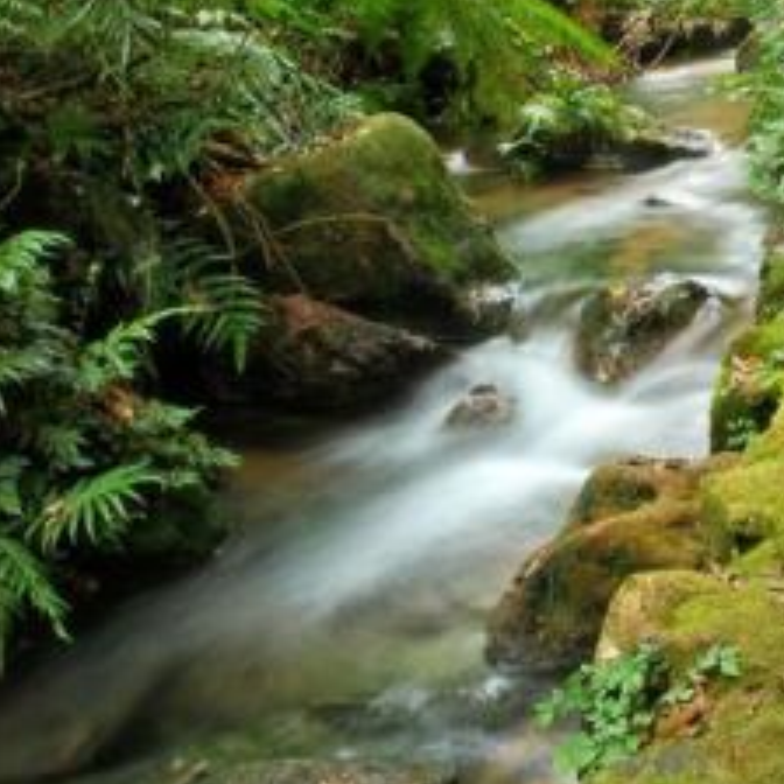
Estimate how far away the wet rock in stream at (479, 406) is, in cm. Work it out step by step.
Opposite edges: (445, 411), (514, 407)
True size ≈ 29.7 cm
Size in pixels = √((514 − 445)² + (411 − 407)²) = 69 px
Focal length ≈ 1420 px
Distance from the camera = focal length × true size / size in pixels = 1420 × 29.7 / 69 = 611.2 cm
